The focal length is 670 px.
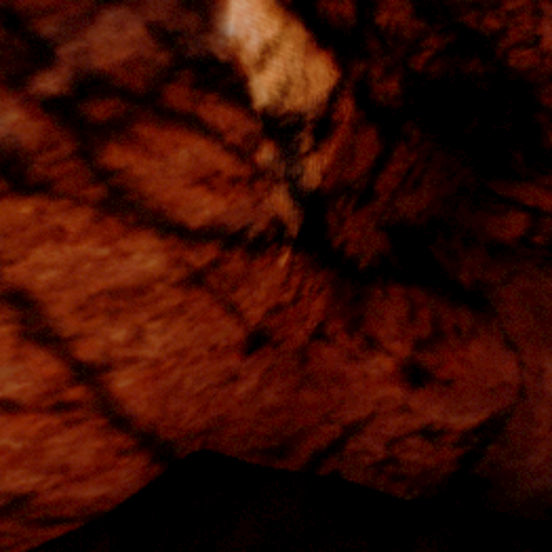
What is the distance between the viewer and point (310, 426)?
15.7ft

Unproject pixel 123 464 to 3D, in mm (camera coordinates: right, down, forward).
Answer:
(-858, 1020, 4317)

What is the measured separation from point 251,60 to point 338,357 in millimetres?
2168

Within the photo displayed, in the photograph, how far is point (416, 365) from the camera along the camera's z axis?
4.65 metres

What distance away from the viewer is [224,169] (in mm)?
3264

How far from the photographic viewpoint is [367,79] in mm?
3868

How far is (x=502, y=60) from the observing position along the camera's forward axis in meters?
4.29

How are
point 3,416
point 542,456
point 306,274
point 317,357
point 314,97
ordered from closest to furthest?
point 314,97
point 3,416
point 306,274
point 317,357
point 542,456

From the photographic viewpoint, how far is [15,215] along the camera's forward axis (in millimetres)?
3100

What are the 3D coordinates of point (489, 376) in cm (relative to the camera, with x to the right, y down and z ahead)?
(145, 63, 471)

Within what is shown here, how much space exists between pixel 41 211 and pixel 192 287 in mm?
900

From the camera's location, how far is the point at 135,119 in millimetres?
3070

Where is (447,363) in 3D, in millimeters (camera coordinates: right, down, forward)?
(1154, 539, 4654)

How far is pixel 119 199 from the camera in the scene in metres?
3.19

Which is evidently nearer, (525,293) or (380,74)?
(380,74)

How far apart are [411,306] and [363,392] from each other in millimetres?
651

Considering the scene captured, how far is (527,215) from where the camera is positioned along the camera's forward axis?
5.04m

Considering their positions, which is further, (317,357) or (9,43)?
(317,357)

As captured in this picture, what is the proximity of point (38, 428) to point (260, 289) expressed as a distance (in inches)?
53.1

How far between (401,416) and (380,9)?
2698mm

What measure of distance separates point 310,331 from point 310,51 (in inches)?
72.2

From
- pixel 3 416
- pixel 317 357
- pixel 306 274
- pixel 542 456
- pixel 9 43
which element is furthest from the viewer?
pixel 542 456

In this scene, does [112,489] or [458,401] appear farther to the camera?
[458,401]
